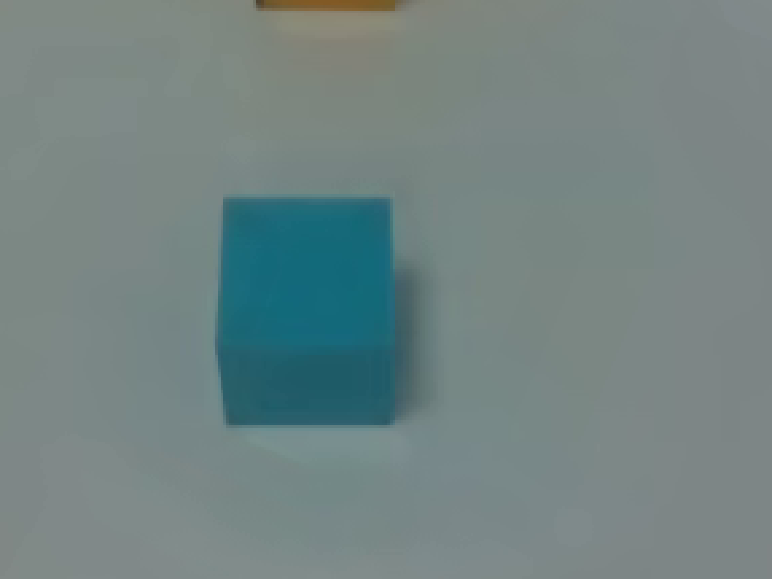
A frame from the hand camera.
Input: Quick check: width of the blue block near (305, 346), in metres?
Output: 0.040
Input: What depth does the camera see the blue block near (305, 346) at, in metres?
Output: 0.372
